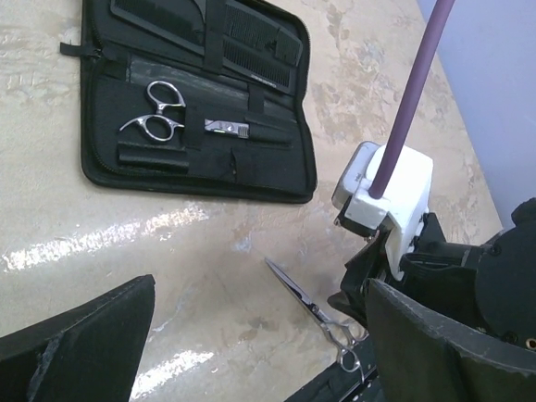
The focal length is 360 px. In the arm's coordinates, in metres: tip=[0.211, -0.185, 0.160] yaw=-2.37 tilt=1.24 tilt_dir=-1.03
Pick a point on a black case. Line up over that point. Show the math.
Black case: pixel (125, 56)
Where the gripper would land: (149, 312)
Gap right in the image ~ -0.048 m
Gap up in the image ~ 0.197 m
Image right, in the arm's axes = (cos(yaw), sin(yaw)) = (cos(-2.37), sin(-2.37)) = (-0.717, -0.697)
Image up, in the arm's axes = (-sin(yaw), cos(yaw)) = (0.697, -0.717)
Move = gap right * image right + gap up * image up = -0.048 * (-0.717, -0.697) + 0.197 * (0.697, -0.717) = (0.172, -0.108) m
New position = tip + move = (0.211, -0.185) + (0.172, -0.108) = (0.383, -0.293) m
Length of the move = sqrt(0.172**2 + (-0.108)**2) = 0.203 m
Lined up before the move (within 0.02 m)? 0.203 >= 0.02, so no
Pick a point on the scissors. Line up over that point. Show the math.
Scissors: pixel (324, 321)
Where the gripper would land: (149, 312)
Gap right in the image ~ 0.173 m
Gap up in the image ~ 0.002 m
Image right, in the arm's axes = (cos(yaw), sin(yaw)) = (cos(-2.37), sin(-2.37)) = (-0.717, -0.697)
Image up, in the arm's axes = (-sin(yaw), cos(yaw)) = (0.697, -0.717)
Move = gap right * image right + gap up * image up = 0.173 * (-0.717, -0.697) + 0.002 * (0.697, -0.717) = (-0.123, -0.122) m
New position = tip + move = (0.211, -0.185) + (-0.123, -0.122) = (0.088, -0.307) m
Length of the move = sqrt((-0.123)**2 + (-0.122)**2) = 0.173 m
Lined up before the move (within 0.02 m)? 0.173 >= 0.02, so no
